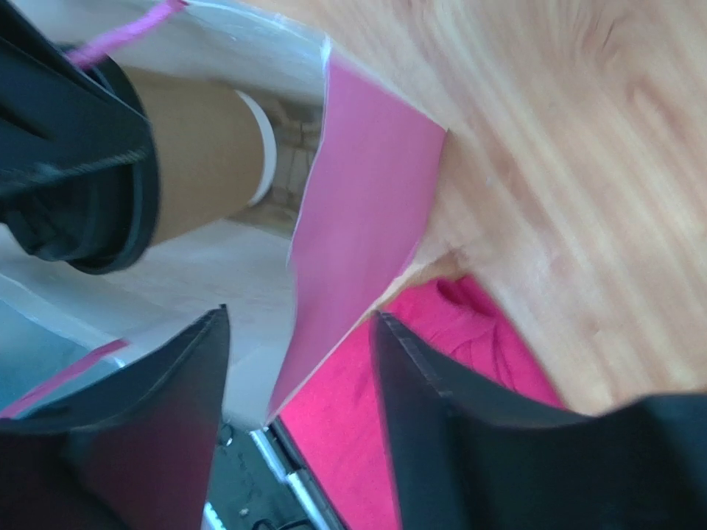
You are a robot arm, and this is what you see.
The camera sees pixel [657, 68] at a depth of 33.1 cm.
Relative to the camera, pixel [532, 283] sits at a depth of 37.7 cm.
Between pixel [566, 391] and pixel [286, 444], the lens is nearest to pixel [566, 391].
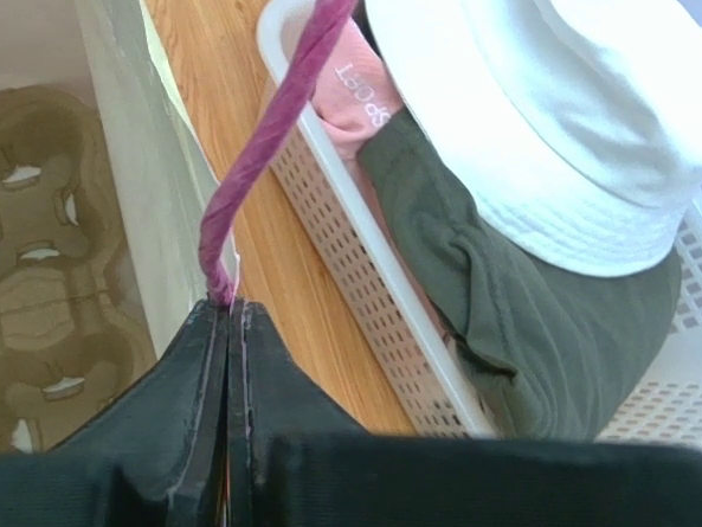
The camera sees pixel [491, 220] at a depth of 43.1 cm.
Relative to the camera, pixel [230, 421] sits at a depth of 9.1 cm.
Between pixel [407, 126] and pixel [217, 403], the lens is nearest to pixel [217, 403].
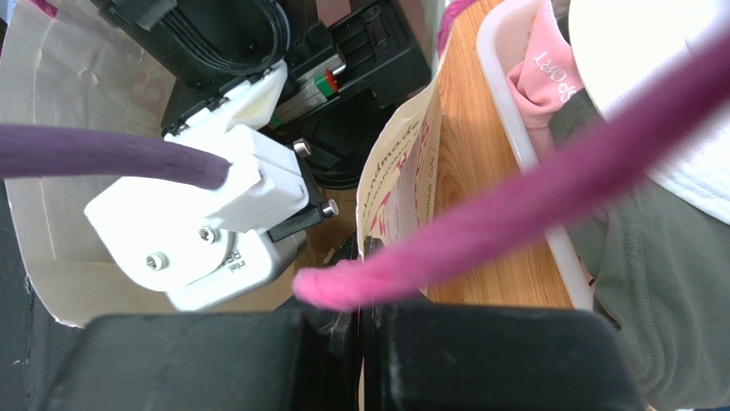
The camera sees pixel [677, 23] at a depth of 19.8 cm.
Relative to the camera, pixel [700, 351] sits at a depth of 19.1 cm.
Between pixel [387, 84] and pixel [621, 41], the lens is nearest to pixel [387, 84].
